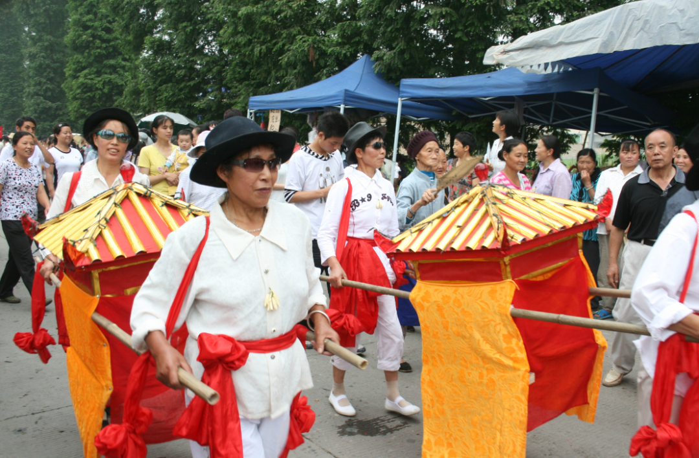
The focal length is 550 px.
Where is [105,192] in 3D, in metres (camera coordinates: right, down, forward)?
(-1.36, -0.20, 3.07)

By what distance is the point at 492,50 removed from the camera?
287 inches

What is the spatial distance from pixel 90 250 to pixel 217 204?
830 mm

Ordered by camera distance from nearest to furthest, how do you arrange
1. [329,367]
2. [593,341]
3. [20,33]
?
[593,341] < [329,367] < [20,33]

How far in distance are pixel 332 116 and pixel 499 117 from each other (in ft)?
8.12

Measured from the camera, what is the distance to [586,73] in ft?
23.4

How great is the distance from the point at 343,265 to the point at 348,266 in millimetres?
36

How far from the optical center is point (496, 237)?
2.43 metres

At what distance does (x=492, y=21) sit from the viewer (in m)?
11.5

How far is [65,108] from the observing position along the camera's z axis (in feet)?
148

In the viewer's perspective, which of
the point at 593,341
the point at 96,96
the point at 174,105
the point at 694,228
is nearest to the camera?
the point at 694,228

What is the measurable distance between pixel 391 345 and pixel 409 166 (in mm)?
11029

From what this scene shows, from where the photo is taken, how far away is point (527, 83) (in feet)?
26.5

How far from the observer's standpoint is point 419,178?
14.6 feet

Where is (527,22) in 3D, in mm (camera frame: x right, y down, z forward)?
(3561, -4145, 11023)

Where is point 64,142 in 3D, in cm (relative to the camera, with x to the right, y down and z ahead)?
(-437, -132, 842)

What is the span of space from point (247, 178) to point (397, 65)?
10805 millimetres

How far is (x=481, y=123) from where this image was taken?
37.8 ft

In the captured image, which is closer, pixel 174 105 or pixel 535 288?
pixel 535 288

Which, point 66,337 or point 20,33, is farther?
point 20,33

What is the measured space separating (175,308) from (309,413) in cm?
69

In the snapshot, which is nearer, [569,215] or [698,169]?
[698,169]

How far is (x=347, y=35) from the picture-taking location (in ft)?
46.5
